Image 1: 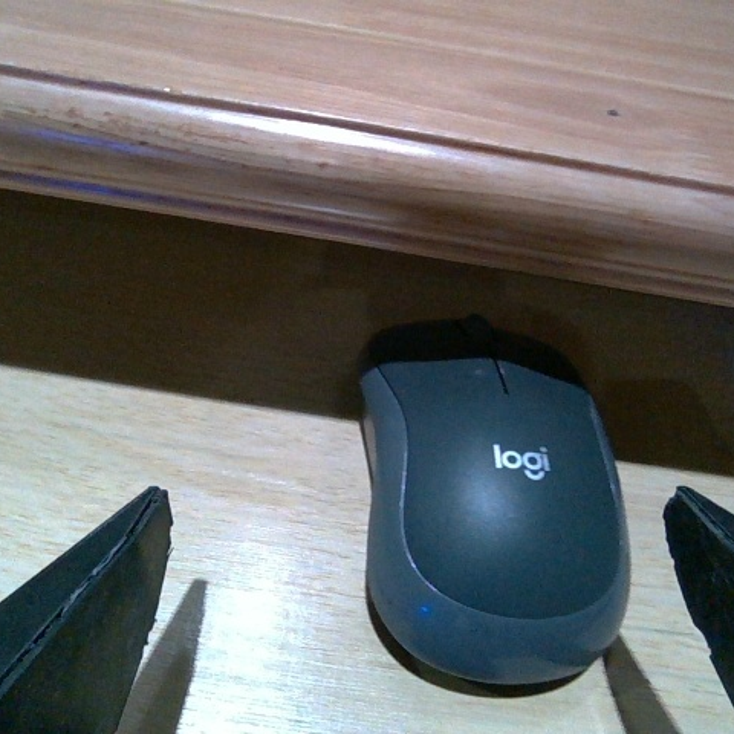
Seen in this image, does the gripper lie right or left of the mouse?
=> left
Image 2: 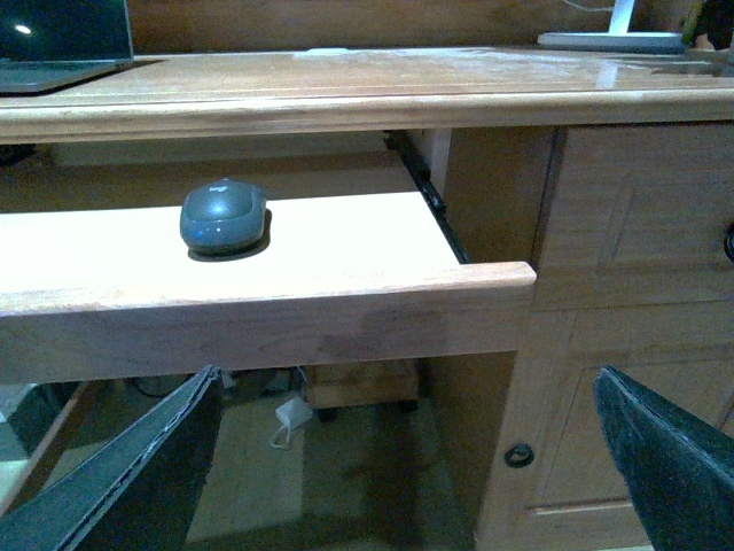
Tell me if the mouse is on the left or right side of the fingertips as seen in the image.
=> left
